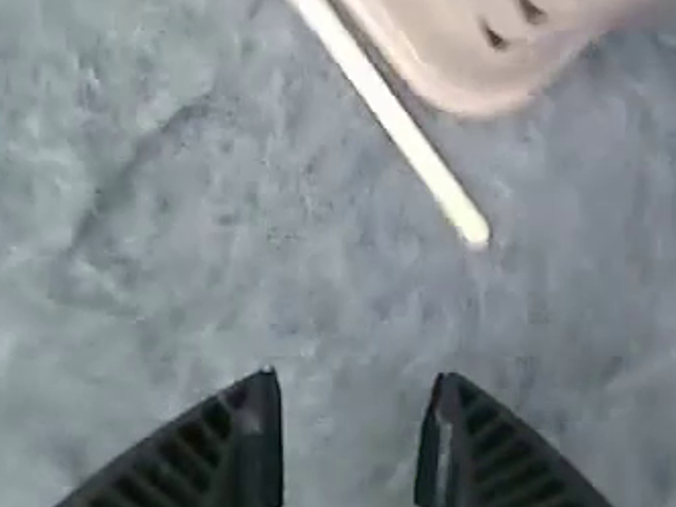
Need depth of the spot at pixel (x=530, y=483) from the camera.

109 millimeters

Give me the depth of the spot at pixel (x=220, y=70).

193 millimeters

Depth to the spot at pixel (x=84, y=475), please.

179 millimeters

